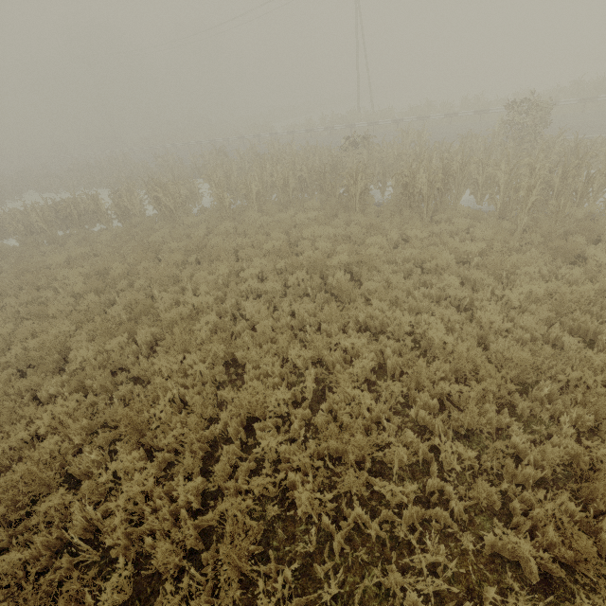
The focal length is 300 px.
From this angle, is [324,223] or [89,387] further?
[324,223]

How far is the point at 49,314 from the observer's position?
28.6ft

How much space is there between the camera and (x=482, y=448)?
4336 mm

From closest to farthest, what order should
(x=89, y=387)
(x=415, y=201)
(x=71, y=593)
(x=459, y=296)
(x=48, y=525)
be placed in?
(x=71, y=593) < (x=48, y=525) < (x=89, y=387) < (x=459, y=296) < (x=415, y=201)

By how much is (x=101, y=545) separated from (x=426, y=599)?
4.09m

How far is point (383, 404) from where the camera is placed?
16.4ft

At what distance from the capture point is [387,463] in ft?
14.1

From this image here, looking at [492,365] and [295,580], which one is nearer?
[295,580]

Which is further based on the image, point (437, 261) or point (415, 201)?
point (415, 201)

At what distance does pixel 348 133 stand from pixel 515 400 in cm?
2935

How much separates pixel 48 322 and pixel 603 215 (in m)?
16.6

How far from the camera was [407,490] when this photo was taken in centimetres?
366

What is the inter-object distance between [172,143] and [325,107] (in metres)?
33.2

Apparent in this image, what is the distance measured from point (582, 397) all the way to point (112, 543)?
689 centimetres

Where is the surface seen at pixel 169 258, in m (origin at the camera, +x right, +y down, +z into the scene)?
(-4.44, -1.49, 10.05)

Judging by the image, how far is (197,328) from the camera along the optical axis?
22.9ft

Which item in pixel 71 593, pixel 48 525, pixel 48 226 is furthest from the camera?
pixel 48 226

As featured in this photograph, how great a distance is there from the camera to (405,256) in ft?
27.6

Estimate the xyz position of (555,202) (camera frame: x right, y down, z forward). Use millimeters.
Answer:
(6734, -2691, 8086)

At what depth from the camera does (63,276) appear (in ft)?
34.0

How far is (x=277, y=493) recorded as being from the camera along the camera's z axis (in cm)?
417
